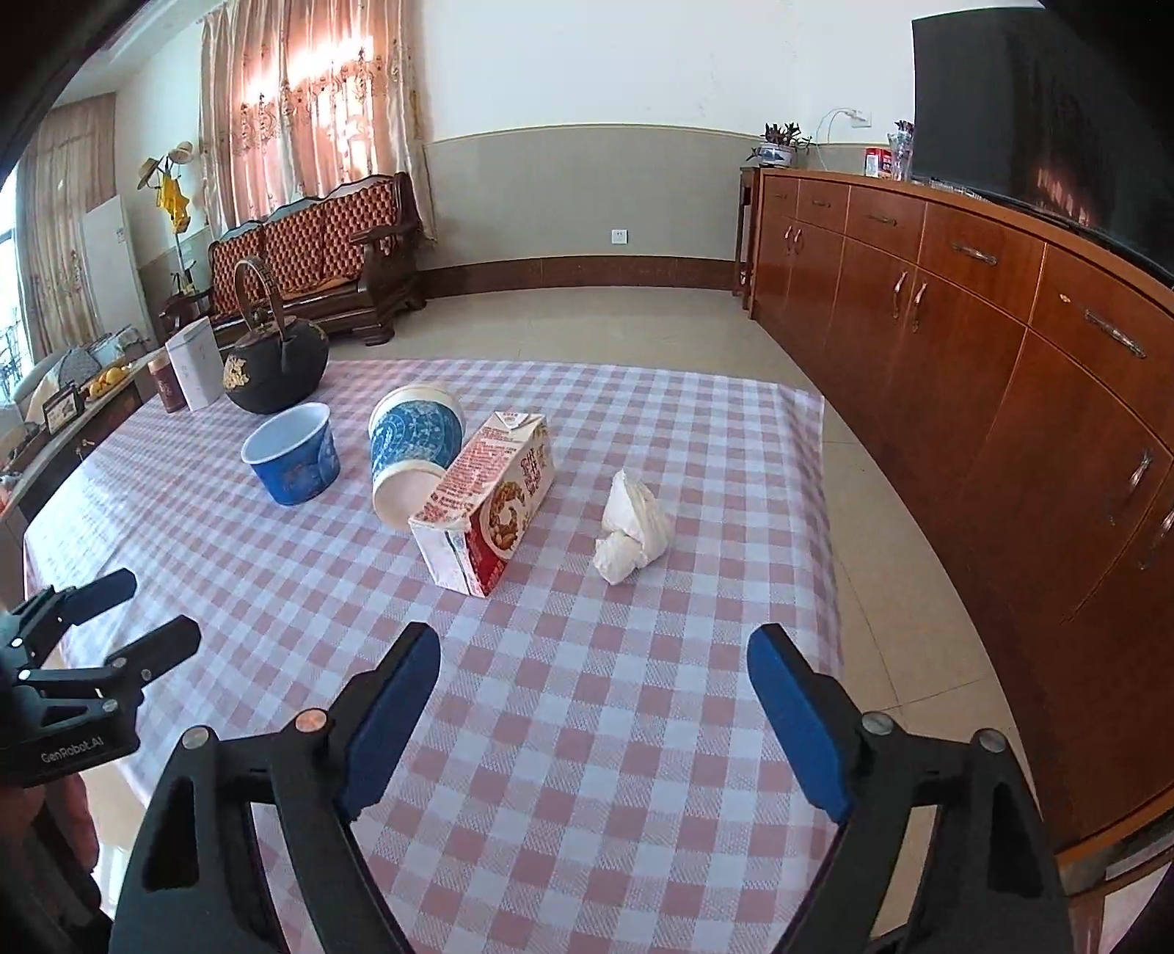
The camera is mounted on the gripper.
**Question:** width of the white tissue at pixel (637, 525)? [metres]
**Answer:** 0.038 meters

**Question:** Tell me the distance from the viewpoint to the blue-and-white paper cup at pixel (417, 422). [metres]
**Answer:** 0.268 meters

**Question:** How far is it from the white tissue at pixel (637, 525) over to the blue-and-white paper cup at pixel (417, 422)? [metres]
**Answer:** 0.153 meters

